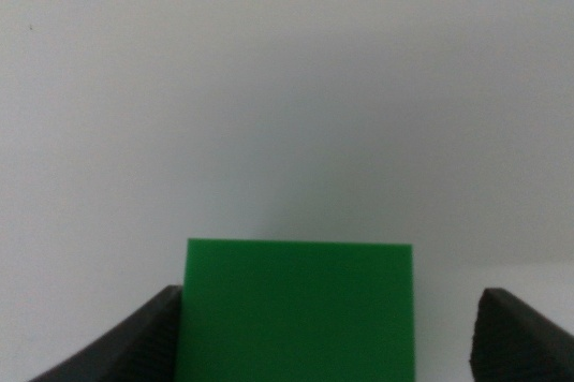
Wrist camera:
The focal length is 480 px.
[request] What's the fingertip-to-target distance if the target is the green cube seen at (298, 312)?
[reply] 1.4 cm
